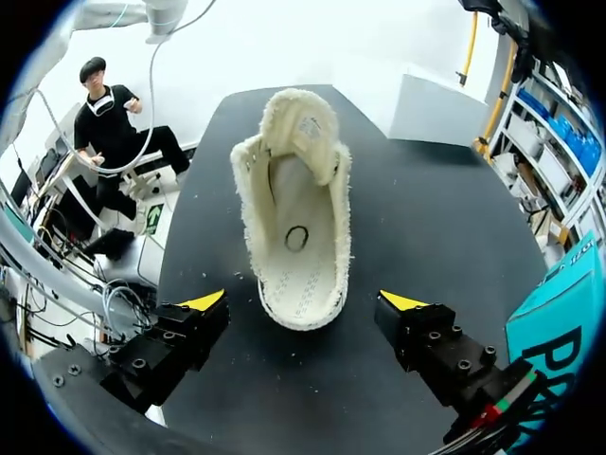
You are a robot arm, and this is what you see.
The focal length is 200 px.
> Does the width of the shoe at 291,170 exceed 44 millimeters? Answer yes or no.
yes
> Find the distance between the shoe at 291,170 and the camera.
I'd say 268 millimeters.
